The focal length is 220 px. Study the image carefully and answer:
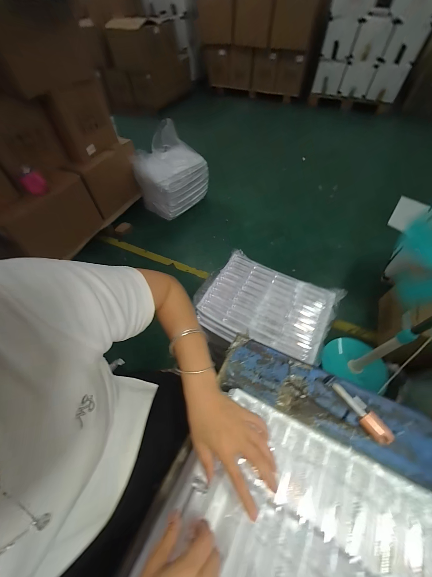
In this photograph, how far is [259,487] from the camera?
298 mm

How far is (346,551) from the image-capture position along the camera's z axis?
25.6cm

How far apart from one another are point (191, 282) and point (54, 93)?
3.497ft

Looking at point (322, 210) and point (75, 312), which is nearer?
point (75, 312)

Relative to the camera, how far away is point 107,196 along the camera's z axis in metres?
1.490

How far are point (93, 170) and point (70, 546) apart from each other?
1.630 metres

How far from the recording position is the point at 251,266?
2.892 ft

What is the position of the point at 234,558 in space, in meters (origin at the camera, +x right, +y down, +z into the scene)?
(0.022, 0.315, 0.259)

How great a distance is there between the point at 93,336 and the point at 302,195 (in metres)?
2.069

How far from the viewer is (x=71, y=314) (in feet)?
0.614

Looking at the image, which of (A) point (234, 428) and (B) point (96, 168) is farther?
(B) point (96, 168)

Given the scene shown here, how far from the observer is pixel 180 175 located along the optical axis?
1.480m

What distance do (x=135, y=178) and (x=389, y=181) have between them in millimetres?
2051

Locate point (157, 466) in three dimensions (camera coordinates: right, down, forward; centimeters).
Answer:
(-9.8, 30.0, 37.4)

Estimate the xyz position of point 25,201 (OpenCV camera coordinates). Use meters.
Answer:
(-0.943, -0.430, 1.094)

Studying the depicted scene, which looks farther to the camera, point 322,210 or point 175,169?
point 322,210

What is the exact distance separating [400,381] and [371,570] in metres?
0.959

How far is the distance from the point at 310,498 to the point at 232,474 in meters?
0.114

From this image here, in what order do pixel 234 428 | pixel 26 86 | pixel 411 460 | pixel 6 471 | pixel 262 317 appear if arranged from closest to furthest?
pixel 6 471 → pixel 234 428 → pixel 411 460 → pixel 262 317 → pixel 26 86

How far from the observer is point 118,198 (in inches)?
60.04

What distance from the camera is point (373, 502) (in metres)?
0.277

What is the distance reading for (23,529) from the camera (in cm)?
16.3

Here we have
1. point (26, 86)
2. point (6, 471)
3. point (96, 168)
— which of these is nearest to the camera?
point (6, 471)
